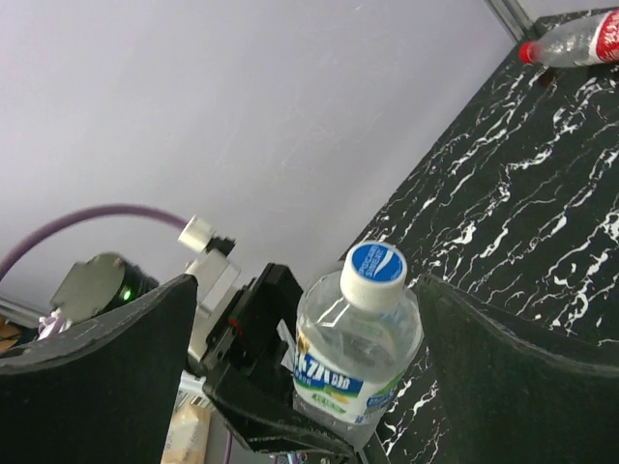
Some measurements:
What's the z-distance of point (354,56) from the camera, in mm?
701 mm

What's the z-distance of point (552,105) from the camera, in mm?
570 mm

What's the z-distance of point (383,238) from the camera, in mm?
733 mm

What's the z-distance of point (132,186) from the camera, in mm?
702 mm

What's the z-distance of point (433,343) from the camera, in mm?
130 mm

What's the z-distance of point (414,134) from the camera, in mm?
790 mm

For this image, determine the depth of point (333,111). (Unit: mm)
732 mm

